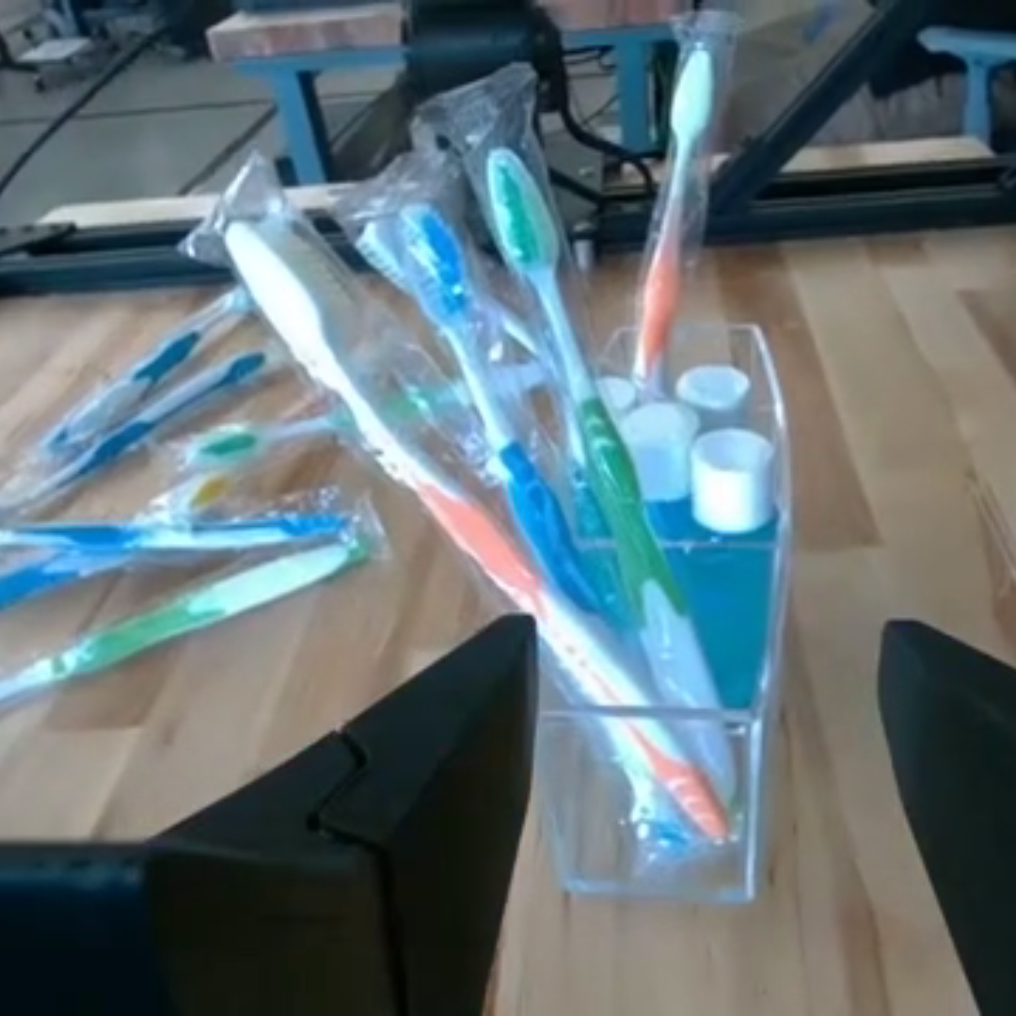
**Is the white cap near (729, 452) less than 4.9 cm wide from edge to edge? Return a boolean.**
True

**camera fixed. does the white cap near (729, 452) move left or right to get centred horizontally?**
Left

